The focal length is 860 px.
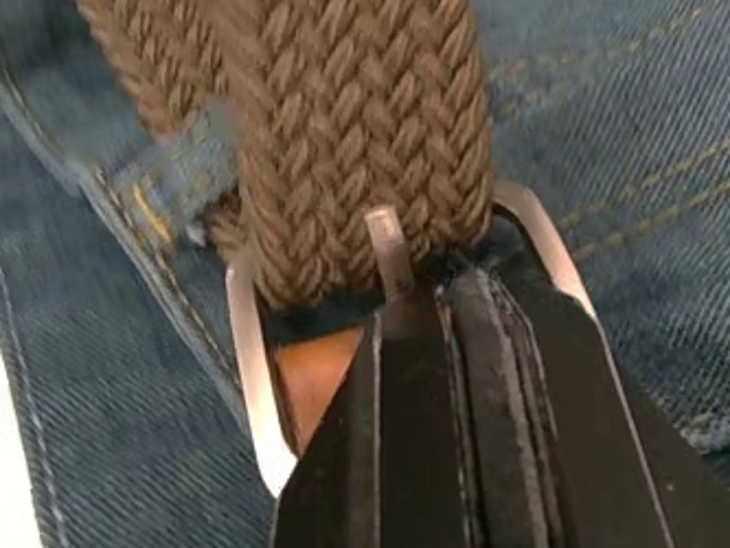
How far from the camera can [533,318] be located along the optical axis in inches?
2.98

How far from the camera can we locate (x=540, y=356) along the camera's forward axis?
0.07 metres

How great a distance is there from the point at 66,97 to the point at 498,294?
10.5cm

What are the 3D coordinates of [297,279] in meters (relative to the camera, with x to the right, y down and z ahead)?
(-0.007, 0.001, 0.096)

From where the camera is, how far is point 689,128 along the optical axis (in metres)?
0.12

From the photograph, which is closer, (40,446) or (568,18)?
(40,446)

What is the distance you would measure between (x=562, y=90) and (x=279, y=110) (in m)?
0.06

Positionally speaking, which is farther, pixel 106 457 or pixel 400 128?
pixel 106 457

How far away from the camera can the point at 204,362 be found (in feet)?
0.37

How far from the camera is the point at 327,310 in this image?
98 millimetres

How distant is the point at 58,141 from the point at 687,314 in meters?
0.10

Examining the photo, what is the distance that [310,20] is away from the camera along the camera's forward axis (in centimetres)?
8.6

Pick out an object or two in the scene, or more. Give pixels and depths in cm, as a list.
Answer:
- buckle [248,362]: 9.4 cm

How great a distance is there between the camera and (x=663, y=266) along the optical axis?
109mm

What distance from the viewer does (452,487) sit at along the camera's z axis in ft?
0.20

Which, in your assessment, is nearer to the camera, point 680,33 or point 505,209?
point 505,209

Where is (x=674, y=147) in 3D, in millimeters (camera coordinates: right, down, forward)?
(43, -17, 119)

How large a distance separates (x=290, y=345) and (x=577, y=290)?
3.1cm
